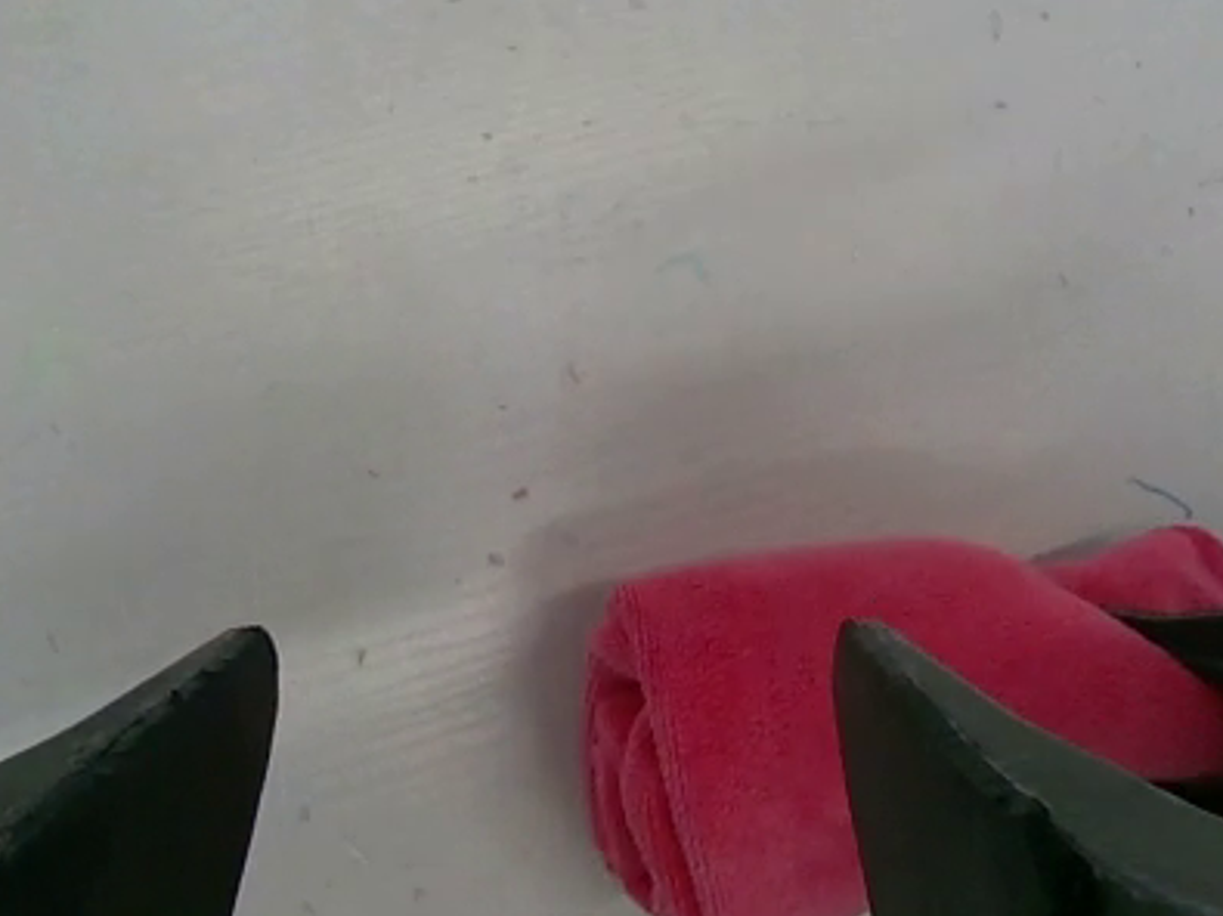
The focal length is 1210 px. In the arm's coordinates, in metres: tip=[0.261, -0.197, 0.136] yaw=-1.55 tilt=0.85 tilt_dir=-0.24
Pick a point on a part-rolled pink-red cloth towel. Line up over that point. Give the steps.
Part-rolled pink-red cloth towel: at (710, 725)
Where the gripper would land: (416, 535)
Gap right in the image ≈ 0.047 m
Gap up in the image ≈ -0.031 m
Image right, in the arm's axes = (cos(yaw), sin(yaw)) = (cos(-1.55), sin(-1.55)) = (0.021, -1.000)
Image up, in the arm's axes = (-sin(yaw), cos(yaw)) = (1.000, 0.021)
Move = gap right * image right + gap up * image up = 0.047 * (0.021, -1.000) + (-0.031) * (1.000, 0.021) = (-0.030, -0.048) m
Goal = tip + move = (0.261, -0.197) + (-0.030, -0.048) = (0.231, -0.245) m
Length of the move = sqrt((-0.030)^2 + (-0.048)^2) = 0.057 m
Lined up to begin with (within 0.02 m)? 0.057 >= 0.02, so no
